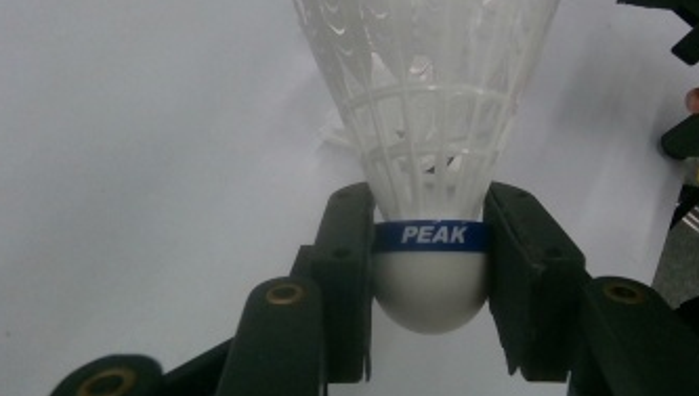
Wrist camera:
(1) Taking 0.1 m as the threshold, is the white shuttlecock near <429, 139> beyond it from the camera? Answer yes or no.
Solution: No
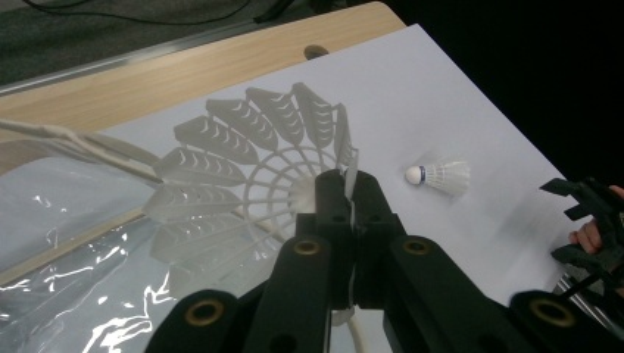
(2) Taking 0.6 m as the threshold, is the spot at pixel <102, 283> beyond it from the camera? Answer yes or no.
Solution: No
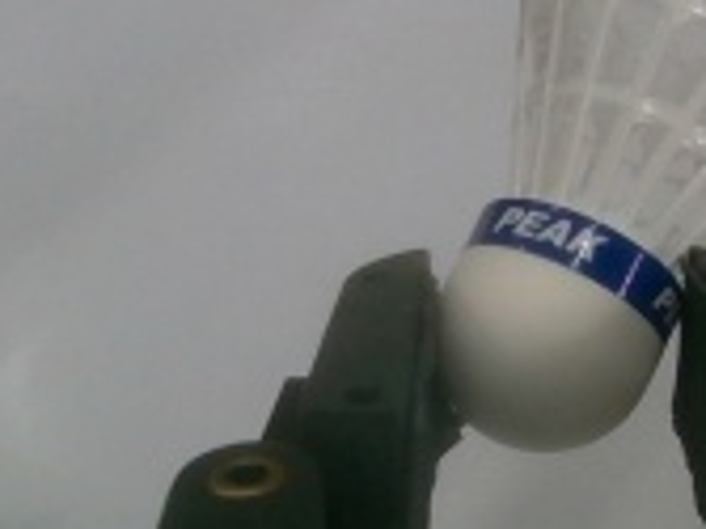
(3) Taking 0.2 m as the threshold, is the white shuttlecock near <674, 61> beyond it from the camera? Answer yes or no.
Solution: No
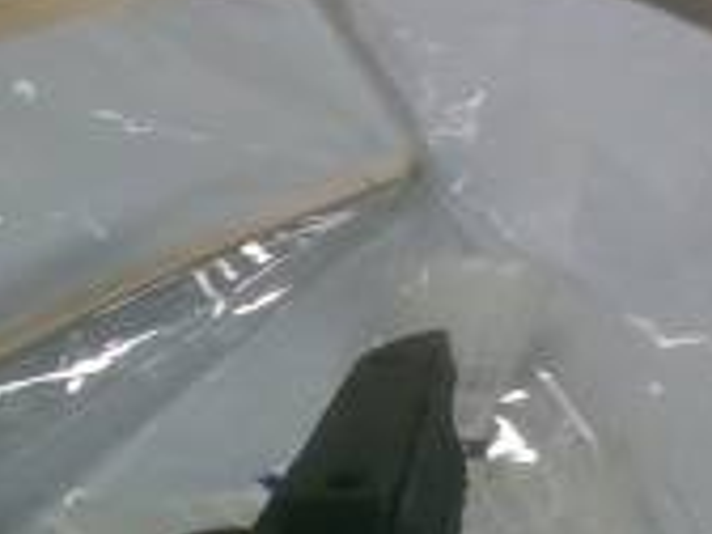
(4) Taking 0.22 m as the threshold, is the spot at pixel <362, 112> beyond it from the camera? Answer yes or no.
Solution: Yes
